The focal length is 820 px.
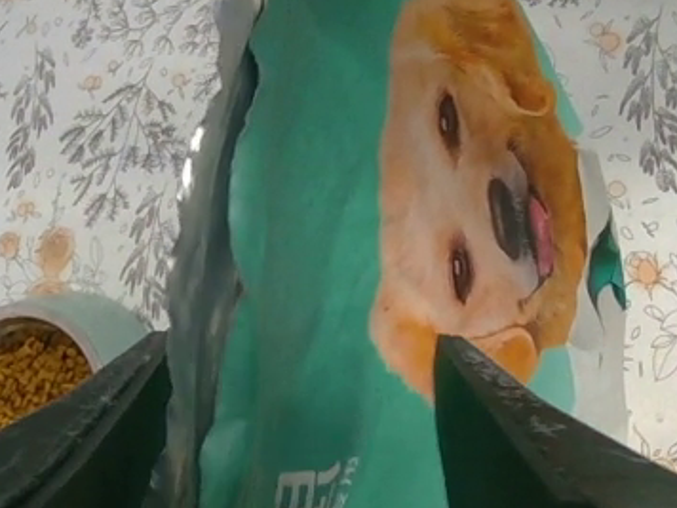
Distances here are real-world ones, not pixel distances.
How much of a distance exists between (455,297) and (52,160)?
17.32 inches

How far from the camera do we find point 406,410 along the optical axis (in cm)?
18.4

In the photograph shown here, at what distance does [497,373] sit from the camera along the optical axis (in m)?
0.122

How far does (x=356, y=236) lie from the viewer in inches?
6.54

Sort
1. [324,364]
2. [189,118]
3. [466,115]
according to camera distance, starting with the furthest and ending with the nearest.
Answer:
[189,118]
[466,115]
[324,364]

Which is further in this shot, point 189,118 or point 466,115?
point 189,118

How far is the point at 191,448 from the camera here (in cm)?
11.0

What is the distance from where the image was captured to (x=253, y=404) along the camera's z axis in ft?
0.411

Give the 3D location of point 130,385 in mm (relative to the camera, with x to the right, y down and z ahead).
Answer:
(-30, 19, 116)

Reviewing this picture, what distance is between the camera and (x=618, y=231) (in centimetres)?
45.2

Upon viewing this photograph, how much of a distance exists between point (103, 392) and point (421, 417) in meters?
0.094

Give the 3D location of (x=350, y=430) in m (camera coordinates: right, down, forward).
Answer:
(0.002, 0.036, 0.169)

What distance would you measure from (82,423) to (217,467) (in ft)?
0.074

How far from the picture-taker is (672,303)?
43.6cm

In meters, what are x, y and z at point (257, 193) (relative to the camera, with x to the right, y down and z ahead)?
(-0.012, -0.009, 0.123)

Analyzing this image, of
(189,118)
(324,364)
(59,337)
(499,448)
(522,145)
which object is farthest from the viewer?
(189,118)

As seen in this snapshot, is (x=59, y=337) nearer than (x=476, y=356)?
No

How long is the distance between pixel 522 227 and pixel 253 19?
125 millimetres

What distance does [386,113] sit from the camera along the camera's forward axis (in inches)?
6.93

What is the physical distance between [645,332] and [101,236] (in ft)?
1.115

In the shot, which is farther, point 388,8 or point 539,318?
point 539,318

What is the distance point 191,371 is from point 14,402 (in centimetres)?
43.7

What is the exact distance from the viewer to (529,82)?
0.225 m
